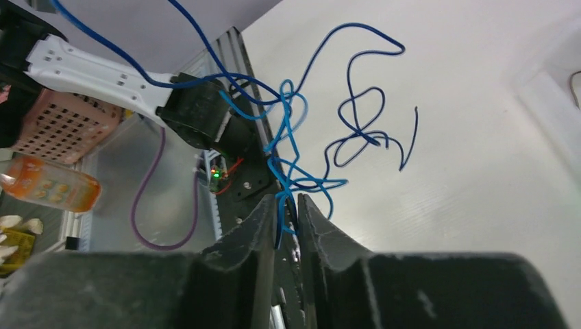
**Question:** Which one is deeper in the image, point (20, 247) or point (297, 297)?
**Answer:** point (20, 247)

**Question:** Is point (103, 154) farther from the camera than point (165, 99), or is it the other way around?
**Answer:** point (103, 154)

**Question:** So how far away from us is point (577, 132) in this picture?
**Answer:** 245 mm

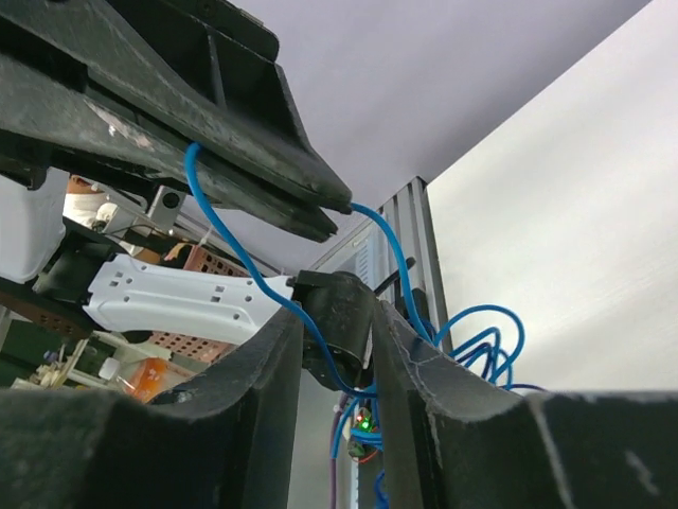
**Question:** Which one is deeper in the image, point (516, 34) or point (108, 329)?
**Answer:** point (516, 34)

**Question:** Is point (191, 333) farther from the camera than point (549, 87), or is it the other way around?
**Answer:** point (549, 87)

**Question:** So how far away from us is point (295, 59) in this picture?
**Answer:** 561 mm

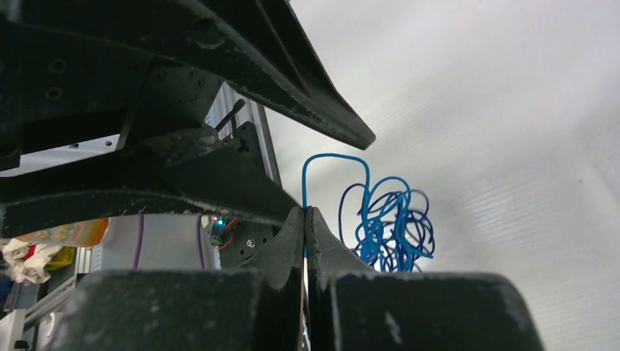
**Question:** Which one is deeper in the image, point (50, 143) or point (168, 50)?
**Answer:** point (50, 143)

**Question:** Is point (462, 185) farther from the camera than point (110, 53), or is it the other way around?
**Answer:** point (462, 185)

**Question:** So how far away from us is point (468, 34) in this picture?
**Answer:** 320 mm

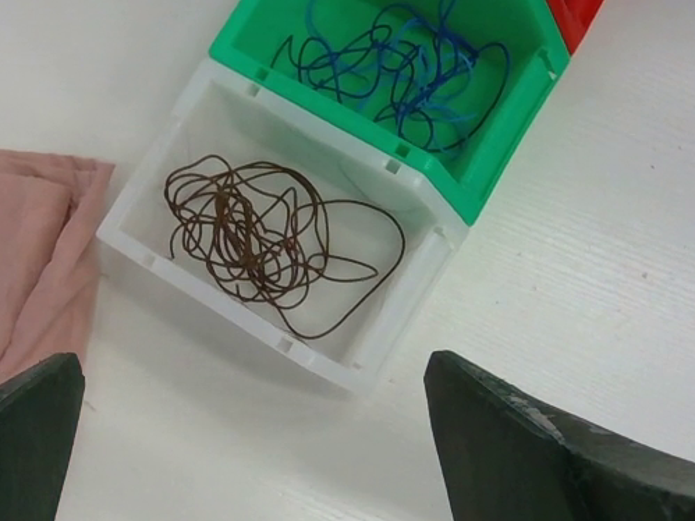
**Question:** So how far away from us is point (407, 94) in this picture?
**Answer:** 409 mm

